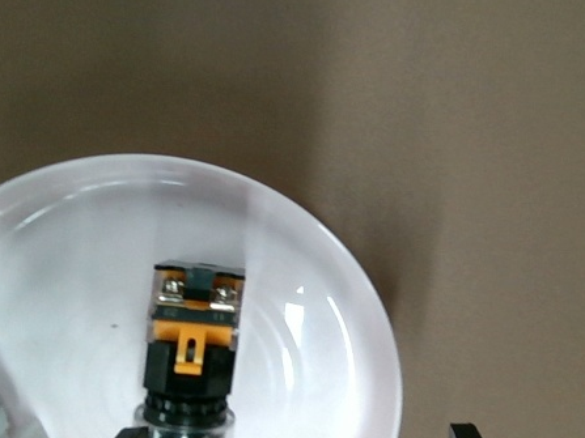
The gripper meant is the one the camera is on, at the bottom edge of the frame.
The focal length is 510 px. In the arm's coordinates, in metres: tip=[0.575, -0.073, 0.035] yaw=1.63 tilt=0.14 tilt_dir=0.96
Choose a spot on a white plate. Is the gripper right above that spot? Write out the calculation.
White plate: pixel (330, 326)
Spot straight below the gripper: (293, 381)
Gap right in the picture ≈ 0.015 m
Gap up in the picture ≈ 0.023 m
Picture right, in the arm's axes = (cos(yaw), sin(yaw)) = (cos(1.63), sin(1.63)) = (-0.059, 0.998)
Picture up, in the arm's axes = (-sin(yaw), cos(yaw)) = (-0.998, -0.059)
Move = gap right × picture right + gap up × picture up = 0.015 × (-0.059, 0.998) + 0.023 × (-0.998, -0.059) = (-0.024, 0.014) m
Target = tip + move = (0.575, -0.073) + (-0.024, 0.014) = (0.551, -0.059) m
Distance to move = √((-0.024)² + 0.014²) = 0.028 m
Lined up (within 0.02 m)? 0.028 ≥ 0.02, so no
